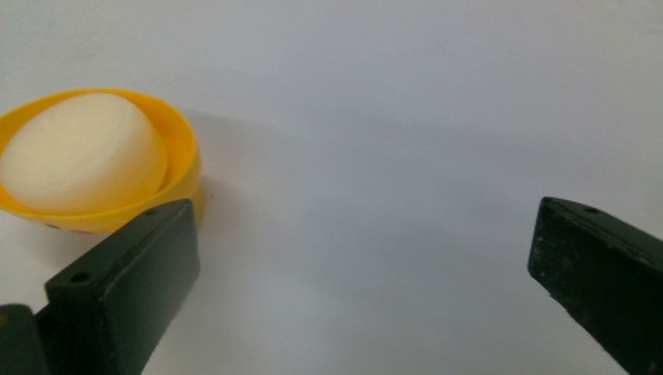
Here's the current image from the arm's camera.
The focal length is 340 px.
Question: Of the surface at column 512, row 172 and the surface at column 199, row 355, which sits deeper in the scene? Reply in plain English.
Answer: Of the surface at column 512, row 172 and the surface at column 199, row 355, the camera is farther from the surface at column 512, row 172.

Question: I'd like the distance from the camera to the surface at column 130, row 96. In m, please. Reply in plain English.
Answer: The scene depth at the surface at column 130, row 96 is 0.18 m.

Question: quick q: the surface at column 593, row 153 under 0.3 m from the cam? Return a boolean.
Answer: true

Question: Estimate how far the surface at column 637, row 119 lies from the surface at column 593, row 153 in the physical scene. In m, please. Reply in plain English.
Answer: Taking depth into account, the surface at column 593, row 153 and the surface at column 637, row 119 are 0.04 m apart.

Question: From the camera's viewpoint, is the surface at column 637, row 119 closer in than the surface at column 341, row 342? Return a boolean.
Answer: false

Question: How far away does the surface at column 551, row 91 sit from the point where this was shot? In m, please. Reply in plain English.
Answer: By my estimate, the surface at column 551, row 91 is 0.21 m from the camera.

